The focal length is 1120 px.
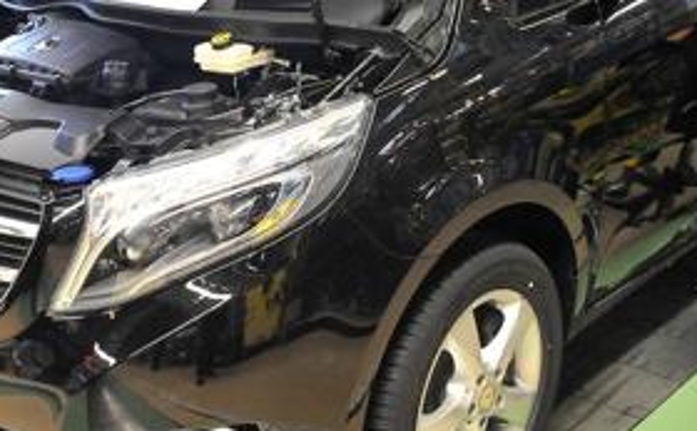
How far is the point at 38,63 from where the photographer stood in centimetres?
235

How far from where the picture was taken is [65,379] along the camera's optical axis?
185cm

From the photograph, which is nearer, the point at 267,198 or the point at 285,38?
the point at 267,198

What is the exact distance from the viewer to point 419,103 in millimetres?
2032

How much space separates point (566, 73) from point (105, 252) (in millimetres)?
1059

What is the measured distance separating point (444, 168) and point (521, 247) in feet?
1.14

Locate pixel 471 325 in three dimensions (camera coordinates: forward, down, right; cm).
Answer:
(224, 21, 24)

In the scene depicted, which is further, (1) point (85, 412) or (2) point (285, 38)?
(2) point (285, 38)

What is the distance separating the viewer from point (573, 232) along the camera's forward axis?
2474mm

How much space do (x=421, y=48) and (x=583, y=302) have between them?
0.84 metres

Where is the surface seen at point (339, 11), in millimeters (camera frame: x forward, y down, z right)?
(2262, -416, -18)

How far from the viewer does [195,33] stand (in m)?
2.38

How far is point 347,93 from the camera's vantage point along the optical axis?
2.01m

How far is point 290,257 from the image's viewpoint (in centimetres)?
185

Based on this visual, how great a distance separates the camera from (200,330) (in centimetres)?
181

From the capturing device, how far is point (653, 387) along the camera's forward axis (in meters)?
3.04

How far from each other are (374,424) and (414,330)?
0.61 feet

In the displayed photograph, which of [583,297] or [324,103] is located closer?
[324,103]

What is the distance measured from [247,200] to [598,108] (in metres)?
0.96

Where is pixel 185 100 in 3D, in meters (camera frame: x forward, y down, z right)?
(2.12, -0.22, -0.31)

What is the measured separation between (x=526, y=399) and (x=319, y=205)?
818 millimetres
